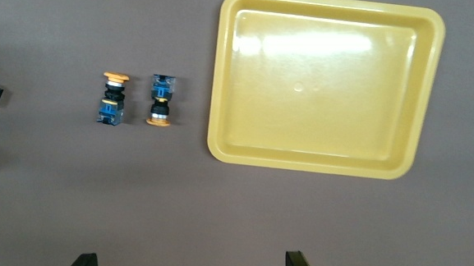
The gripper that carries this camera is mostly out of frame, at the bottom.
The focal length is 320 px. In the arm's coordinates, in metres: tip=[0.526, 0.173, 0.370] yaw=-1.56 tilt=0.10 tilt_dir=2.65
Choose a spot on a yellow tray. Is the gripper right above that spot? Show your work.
Yellow tray: at (327, 156)
Spot straight below the gripper: (214, 135)
Offset right in the image ~ 0.189 m
Offset up in the image ~ -0.040 m
Image right, in the arm's axes = (cos(yaw), sin(yaw)) = (cos(-1.56), sin(-1.56)) = (0.011, -1.000)
Image up, in the arm's axes = (-sin(yaw), cos(yaw)) = (1.000, 0.011)
Move = offset right * image right + offset up * image up = 0.189 * (0.011, -1.000) + (-0.040) * (1.000, 0.011) = (-0.038, -0.189) m
New position = tip + move = (0.526, 0.173) + (-0.038, -0.189) = (0.488, -0.016) m
Distance to move = sqrt((-0.038)**2 + (-0.189)**2) = 0.193 m
Lined up (within 0.02 m)? 0.193 >= 0.02, so no
